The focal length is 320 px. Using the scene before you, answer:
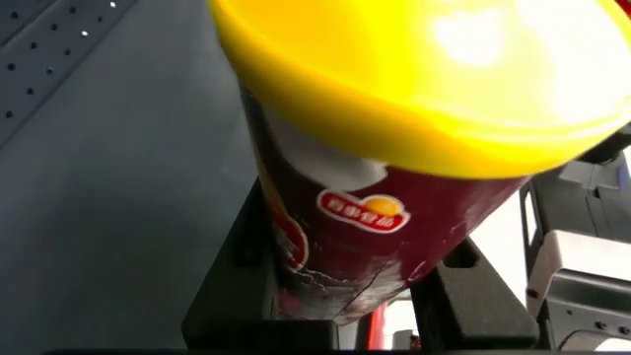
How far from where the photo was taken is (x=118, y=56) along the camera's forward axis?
31.1 centimetres

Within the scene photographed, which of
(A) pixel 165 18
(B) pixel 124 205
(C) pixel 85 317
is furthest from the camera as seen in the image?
(A) pixel 165 18

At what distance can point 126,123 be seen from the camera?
0.28m

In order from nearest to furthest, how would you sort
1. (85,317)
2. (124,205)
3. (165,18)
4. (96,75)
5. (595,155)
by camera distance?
1. (85,317)
2. (124,205)
3. (96,75)
4. (165,18)
5. (595,155)

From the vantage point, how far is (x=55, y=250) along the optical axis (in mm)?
219

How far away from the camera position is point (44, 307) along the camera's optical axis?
0.20m

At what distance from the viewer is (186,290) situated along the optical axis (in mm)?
219

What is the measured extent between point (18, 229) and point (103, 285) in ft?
0.24

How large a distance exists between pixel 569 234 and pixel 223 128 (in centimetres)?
41.8

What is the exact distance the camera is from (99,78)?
0.966 feet

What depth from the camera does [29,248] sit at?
0.22 metres

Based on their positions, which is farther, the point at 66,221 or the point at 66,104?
the point at 66,104

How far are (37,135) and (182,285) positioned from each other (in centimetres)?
17.3

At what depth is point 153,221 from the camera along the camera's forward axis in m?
0.24

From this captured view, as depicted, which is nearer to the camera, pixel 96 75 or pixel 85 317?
pixel 85 317

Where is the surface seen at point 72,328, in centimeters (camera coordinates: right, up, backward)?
(-14.9, -8.9, -19.9)

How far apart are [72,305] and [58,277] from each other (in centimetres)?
2.2

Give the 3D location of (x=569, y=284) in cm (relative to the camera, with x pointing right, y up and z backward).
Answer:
(28.7, -11.4, -36.6)

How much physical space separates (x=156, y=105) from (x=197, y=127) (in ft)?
0.15

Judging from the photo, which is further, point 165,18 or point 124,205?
point 165,18

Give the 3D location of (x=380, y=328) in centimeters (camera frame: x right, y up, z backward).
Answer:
(4.6, -10.3, -23.0)

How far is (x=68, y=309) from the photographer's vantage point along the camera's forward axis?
0.669 ft

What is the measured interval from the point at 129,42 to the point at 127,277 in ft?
0.78
